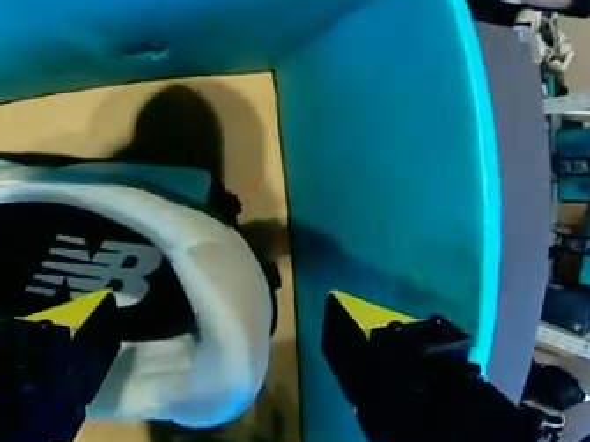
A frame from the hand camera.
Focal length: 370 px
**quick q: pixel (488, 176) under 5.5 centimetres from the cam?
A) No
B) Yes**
A) No

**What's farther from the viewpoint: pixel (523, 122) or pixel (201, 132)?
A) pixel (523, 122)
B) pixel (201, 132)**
A) pixel (523, 122)

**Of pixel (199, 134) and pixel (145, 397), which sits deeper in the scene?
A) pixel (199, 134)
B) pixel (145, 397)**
A) pixel (199, 134)

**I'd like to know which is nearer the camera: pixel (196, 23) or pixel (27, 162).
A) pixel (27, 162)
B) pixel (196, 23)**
B) pixel (196, 23)

